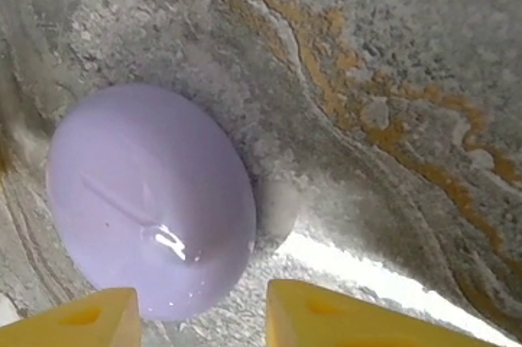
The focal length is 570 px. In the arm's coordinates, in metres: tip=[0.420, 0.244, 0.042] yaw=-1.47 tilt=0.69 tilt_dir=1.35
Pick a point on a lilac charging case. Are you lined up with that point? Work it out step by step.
Lilac charging case: at (146, 180)
Going straight down, the gripper lands at: (240, 277)
Gap right in the image ≈ -0.015 m
Gap up in the image ≈ 0.019 m
Image right, in the arm's axes = (cos(yaw), sin(yaw)) = (cos(-1.47), sin(-1.47)) = (0.101, -0.995)
Image up, in the arm's axes = (-sin(yaw), cos(yaw)) = (0.995, 0.101)
Move = gap right · image right + gap up · image up = -0.015 · (0.101, -0.995) + 0.019 · (0.995, 0.101) = (0.017, 0.017) m
Goal = tip + move = (0.420, 0.244) + (0.017, 0.017) = (0.437, 0.261) m
Distance to move = √(0.017² + 0.017²) = 0.024 m
Lined up (within 0.02 m)? 0.024 ≥ 0.02, so no
